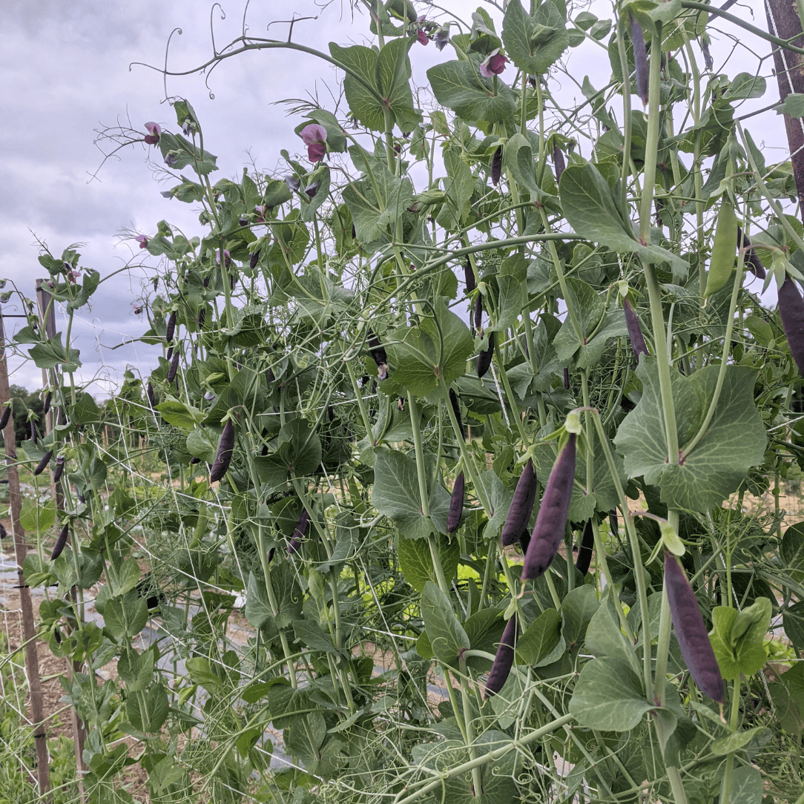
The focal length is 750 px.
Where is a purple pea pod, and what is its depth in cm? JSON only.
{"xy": [551, 515], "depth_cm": 41.9}
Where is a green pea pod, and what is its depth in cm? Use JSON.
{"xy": [722, 249], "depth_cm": 44.4}
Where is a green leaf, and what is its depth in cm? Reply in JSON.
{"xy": [710, 451], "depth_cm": 47.7}
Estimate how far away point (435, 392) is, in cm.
65.3
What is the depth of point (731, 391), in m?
0.477
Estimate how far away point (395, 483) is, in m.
0.712
